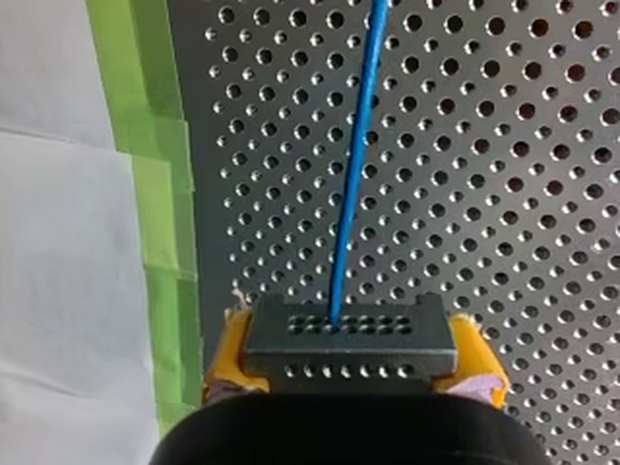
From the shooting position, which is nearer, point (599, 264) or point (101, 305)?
point (599, 264)

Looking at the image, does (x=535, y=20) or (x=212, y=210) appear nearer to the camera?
(x=535, y=20)

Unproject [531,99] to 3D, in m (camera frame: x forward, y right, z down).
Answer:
(0.292, 0.112, -0.067)

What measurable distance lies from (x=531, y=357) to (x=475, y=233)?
0.09 meters

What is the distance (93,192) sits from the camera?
1.327 ft

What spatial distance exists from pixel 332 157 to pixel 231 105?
65mm

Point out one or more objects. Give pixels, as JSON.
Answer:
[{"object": "blue cable", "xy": [355, 175]}, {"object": "black connector", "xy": [349, 340]}]

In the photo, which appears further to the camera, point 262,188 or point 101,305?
point 101,305

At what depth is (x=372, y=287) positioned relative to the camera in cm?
37.1

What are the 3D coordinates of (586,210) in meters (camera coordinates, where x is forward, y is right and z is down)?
(0.308, 0.149, -0.012)

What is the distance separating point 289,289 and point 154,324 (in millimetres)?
119

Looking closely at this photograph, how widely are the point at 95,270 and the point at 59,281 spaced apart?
0.04 m

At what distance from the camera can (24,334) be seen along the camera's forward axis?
51.0cm

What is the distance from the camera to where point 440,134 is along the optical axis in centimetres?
31.4

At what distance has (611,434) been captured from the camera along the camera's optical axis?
0.37m

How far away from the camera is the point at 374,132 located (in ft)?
1.07

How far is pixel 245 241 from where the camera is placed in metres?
0.38

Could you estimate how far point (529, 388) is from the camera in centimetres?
37.0
